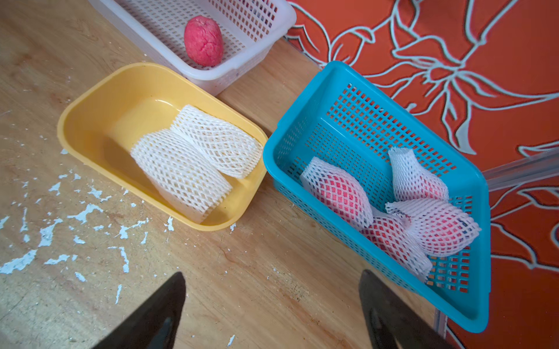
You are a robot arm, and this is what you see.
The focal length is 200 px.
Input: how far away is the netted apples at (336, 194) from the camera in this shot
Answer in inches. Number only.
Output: 11.2
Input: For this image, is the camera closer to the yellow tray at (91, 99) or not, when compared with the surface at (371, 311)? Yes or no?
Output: no
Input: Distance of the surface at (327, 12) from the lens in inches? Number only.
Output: 17.6
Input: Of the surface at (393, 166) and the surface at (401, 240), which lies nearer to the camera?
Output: surface at (401, 240)
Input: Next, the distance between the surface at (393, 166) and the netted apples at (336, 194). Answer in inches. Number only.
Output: 6.9
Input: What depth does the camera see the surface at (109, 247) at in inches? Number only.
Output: 9.8
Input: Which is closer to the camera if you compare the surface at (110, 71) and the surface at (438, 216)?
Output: surface at (438, 216)
